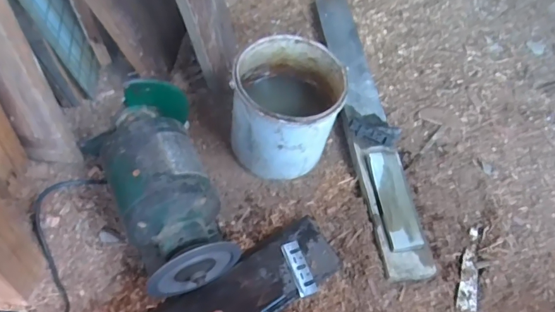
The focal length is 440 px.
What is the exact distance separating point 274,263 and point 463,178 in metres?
0.401

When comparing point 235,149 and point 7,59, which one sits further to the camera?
point 235,149

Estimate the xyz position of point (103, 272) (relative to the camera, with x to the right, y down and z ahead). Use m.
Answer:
(-0.263, 0.177, 0.668)

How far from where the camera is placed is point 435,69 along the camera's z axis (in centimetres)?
97.6

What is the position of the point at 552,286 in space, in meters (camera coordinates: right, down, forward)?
(0.441, 0.209, 0.704)

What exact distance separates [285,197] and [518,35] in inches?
29.59

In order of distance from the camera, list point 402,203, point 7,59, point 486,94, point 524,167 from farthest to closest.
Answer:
1. point 486,94
2. point 524,167
3. point 402,203
4. point 7,59

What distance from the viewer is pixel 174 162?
0.568m

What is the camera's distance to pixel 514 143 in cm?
88.0

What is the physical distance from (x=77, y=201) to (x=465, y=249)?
0.646m

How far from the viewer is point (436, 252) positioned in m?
0.735

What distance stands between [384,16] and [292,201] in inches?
21.63

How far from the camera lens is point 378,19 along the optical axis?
103.6 cm

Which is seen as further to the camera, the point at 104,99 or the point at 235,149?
the point at 104,99

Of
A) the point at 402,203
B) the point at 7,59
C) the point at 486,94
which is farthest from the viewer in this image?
the point at 486,94

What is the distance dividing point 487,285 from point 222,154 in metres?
0.492

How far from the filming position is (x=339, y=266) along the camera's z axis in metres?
0.677

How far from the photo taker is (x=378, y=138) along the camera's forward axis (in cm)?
80.6

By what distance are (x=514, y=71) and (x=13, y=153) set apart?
102.8 centimetres

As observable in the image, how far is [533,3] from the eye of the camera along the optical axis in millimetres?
1141

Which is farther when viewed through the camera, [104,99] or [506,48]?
[506,48]

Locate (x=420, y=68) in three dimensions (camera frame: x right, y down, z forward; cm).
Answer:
(31.8, -19.4, 97.6)

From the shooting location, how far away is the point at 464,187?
2.639 ft
